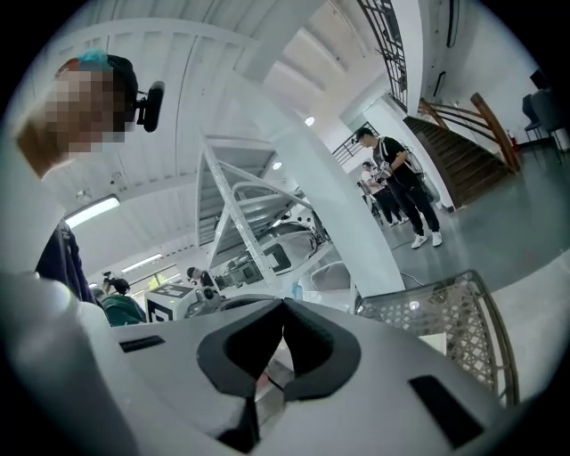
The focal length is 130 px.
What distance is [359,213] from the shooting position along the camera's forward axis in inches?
26.06

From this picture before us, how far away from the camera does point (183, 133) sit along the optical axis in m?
1.144

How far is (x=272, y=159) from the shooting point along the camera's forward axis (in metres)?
1.052

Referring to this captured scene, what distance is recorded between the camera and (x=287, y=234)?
70.1 cm

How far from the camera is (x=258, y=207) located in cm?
83.3

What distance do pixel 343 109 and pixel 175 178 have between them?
6.546 m

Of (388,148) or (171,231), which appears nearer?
(388,148)

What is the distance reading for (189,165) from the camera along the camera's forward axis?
5.331 ft

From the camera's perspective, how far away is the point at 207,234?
171.0 centimetres

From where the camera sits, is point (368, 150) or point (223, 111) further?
point (368, 150)

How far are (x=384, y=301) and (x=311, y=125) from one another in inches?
252.37

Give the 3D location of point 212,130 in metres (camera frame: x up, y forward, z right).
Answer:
(1.261, 1.354, -0.923)

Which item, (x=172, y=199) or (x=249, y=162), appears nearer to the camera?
(x=249, y=162)

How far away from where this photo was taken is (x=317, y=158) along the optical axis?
2.172 ft

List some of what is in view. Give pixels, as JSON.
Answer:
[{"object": "basket", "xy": [435, 311]}]

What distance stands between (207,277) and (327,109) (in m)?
6.928

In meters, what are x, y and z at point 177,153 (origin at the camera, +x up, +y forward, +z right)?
(0.993, 1.336, -1.401)

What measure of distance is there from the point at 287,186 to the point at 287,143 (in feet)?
16.542
